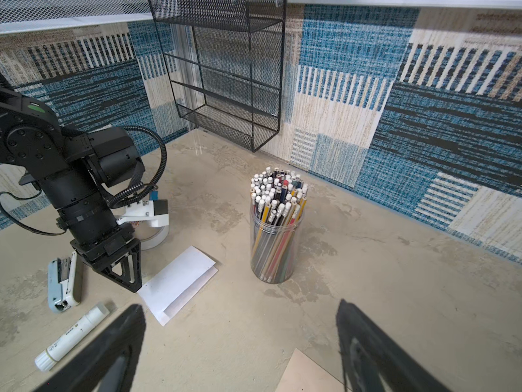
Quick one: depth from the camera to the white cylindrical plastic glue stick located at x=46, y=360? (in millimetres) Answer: Roughly 312 millimetres.
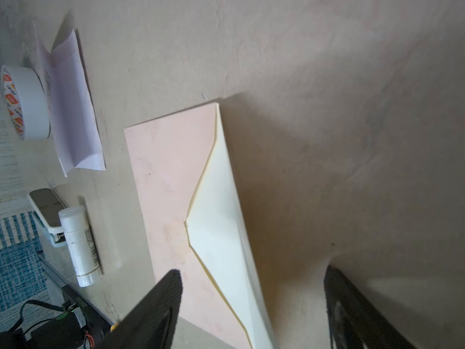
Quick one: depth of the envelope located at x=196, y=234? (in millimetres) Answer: Roughly 147 millimetres.
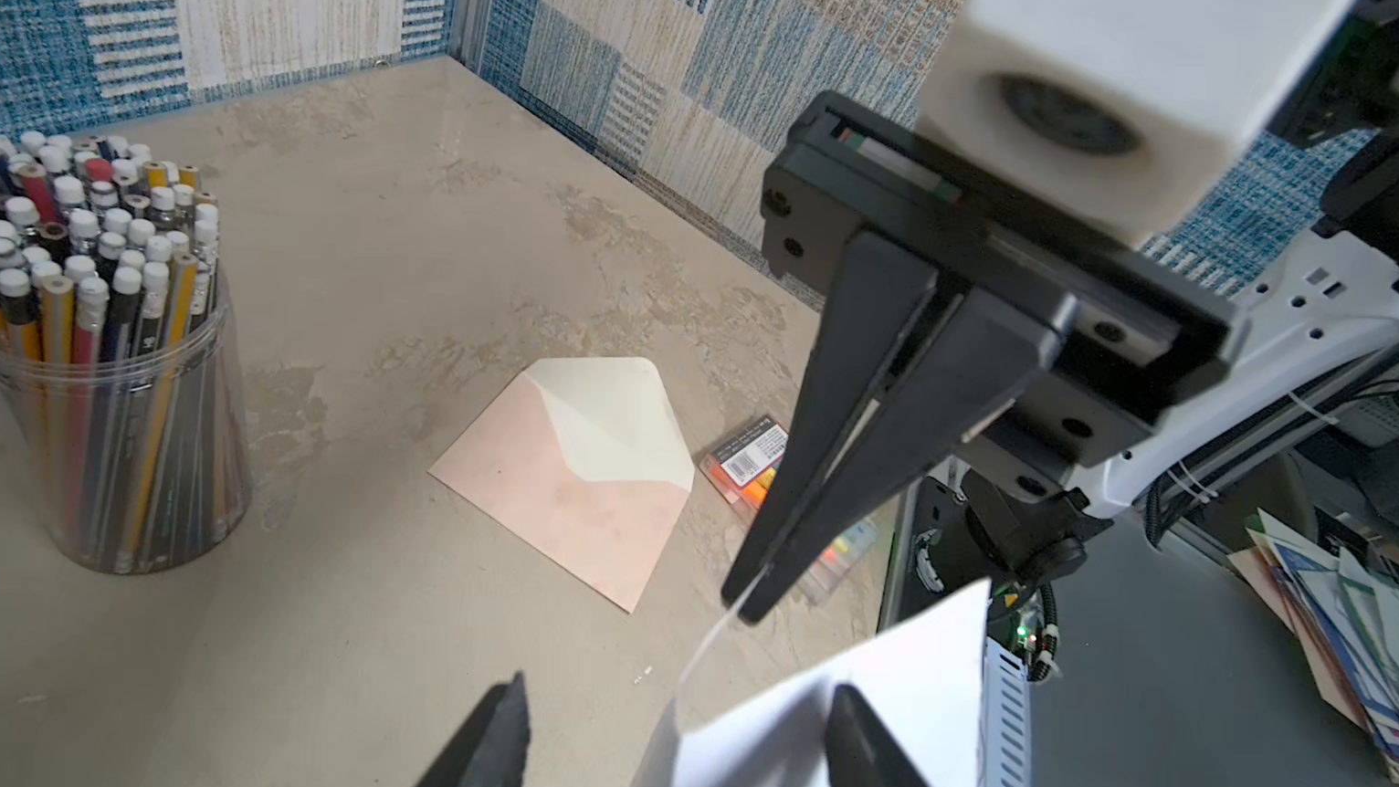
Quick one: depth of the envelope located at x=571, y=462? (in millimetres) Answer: Roughly 457 millimetres.
